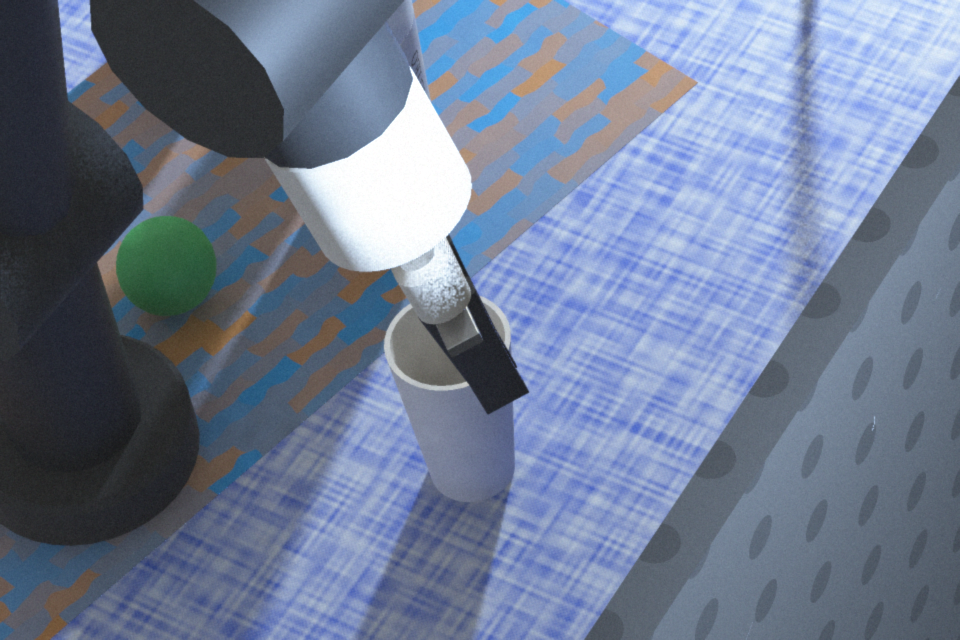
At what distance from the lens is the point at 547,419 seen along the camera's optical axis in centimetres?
181.6

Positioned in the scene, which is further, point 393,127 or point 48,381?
point 48,381

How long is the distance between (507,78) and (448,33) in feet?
0.179

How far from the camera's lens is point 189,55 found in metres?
1.313

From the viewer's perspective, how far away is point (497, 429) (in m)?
1.742

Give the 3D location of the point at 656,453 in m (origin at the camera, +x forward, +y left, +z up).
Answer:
(1.793, -0.095, -0.072)

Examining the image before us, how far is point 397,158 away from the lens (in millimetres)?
1379

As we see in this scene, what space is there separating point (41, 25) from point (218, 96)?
0.738 ft

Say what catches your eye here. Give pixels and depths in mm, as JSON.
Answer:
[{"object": "ball", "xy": [166, 266], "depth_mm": 1852}]

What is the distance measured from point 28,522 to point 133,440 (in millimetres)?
71

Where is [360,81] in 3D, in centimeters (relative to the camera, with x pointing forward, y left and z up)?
(135.0, 4.9, 9.7)

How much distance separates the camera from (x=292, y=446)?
5.988 ft

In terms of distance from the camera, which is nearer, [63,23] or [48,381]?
[48,381]

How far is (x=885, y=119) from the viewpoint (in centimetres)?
192.5

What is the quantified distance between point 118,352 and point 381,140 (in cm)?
42.6

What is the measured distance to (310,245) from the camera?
1916 mm

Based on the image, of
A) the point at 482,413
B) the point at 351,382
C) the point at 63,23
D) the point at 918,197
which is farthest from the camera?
the point at 63,23

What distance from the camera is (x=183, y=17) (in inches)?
50.98
